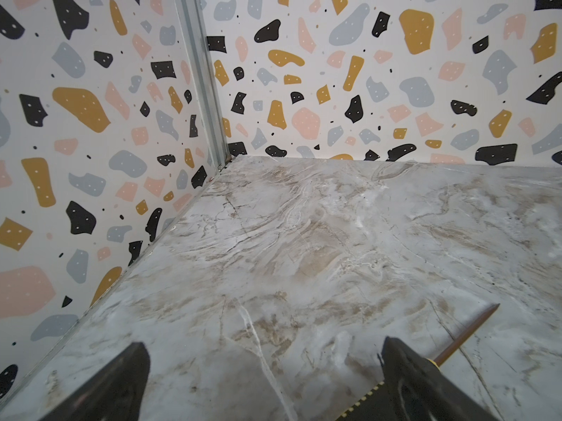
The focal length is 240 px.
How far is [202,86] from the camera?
0.472m

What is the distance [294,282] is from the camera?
253 millimetres

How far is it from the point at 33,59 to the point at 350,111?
43.5 cm

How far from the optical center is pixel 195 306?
237 millimetres

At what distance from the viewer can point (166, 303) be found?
0.242m

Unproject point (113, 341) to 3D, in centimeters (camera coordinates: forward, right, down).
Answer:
(21.3, -16.1, 11.8)

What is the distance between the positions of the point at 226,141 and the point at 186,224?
0.850 ft

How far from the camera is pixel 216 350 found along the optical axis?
0.202m

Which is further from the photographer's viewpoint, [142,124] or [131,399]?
[142,124]

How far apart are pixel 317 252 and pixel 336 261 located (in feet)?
0.081

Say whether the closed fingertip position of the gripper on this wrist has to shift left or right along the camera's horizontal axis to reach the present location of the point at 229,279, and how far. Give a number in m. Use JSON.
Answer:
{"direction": "left", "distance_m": 0.053}

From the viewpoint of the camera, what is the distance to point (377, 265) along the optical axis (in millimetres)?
265

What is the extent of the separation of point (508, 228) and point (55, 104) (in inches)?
21.26

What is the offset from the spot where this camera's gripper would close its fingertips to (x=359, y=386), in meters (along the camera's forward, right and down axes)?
(0.084, 0.064, 0.071)

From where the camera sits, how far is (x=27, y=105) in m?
0.229

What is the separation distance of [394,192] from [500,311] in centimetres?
19.1

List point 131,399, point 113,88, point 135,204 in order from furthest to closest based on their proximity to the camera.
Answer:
point 135,204 > point 113,88 > point 131,399

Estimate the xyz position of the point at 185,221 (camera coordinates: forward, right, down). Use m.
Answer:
(0.351, -0.147, 0.017)

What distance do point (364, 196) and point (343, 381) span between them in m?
0.251

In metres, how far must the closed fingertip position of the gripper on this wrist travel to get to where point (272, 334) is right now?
0.128

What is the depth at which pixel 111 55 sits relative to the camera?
1.013 ft

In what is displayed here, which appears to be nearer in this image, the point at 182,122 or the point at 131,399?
the point at 131,399

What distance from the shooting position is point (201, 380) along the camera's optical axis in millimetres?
185

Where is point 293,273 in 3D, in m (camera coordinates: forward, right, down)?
(0.263, 0.013, 0.067)

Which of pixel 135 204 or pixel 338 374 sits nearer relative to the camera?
pixel 338 374

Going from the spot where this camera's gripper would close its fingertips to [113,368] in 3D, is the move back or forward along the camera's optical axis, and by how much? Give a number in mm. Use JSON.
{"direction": "back", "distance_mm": 22}

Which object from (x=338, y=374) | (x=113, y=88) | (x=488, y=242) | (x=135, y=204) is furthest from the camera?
(x=135, y=204)
